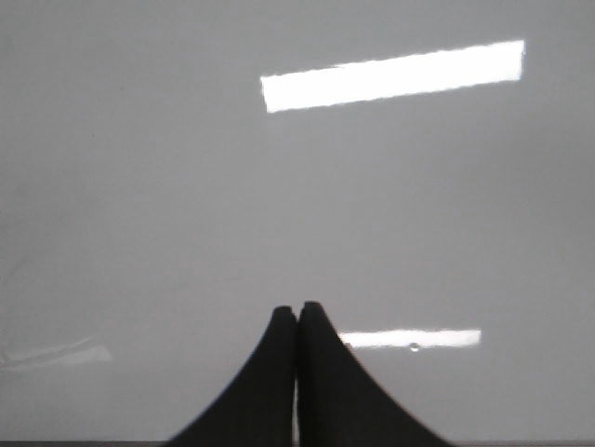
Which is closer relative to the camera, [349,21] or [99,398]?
[99,398]

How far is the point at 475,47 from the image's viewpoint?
0.988 feet

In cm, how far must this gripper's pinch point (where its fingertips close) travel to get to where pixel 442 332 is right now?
16.5

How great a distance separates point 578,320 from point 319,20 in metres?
0.250

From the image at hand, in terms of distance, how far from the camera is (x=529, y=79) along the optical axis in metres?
0.291

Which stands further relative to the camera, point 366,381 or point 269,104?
point 269,104

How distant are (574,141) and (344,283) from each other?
163 millimetres

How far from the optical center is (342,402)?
7.3cm

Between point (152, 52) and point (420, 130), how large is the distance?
0.660ft

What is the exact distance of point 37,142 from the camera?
12.95 inches

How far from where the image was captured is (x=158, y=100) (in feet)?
1.066

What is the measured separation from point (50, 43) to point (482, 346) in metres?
0.368

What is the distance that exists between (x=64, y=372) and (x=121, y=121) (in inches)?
6.63

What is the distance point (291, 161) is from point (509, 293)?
152mm

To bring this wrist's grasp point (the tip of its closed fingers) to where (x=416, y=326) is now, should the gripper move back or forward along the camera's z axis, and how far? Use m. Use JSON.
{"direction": "forward", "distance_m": 0.143}

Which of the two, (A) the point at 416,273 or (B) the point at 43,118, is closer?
(A) the point at 416,273

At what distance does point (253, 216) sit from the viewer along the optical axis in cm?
29.1

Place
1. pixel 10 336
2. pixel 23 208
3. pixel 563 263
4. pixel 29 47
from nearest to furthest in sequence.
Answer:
pixel 563 263 < pixel 10 336 < pixel 23 208 < pixel 29 47

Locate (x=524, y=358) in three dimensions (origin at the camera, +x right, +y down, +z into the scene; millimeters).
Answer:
(121, 78, 249)

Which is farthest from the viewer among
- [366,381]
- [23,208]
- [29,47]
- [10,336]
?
[29,47]

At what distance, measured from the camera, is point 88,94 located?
1.095 ft

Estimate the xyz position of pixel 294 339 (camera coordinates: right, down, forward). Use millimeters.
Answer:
(-1, 26, 95)

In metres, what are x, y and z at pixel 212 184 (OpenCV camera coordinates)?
(-0.059, -0.019, 0.301)

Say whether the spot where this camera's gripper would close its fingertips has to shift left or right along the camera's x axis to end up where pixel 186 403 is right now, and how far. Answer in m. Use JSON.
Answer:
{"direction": "left", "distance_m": 0.067}

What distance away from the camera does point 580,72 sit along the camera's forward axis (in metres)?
0.288

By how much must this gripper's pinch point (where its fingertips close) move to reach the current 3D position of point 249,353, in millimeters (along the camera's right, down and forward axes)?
(-31, 50, 151)

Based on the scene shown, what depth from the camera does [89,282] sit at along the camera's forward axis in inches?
11.57
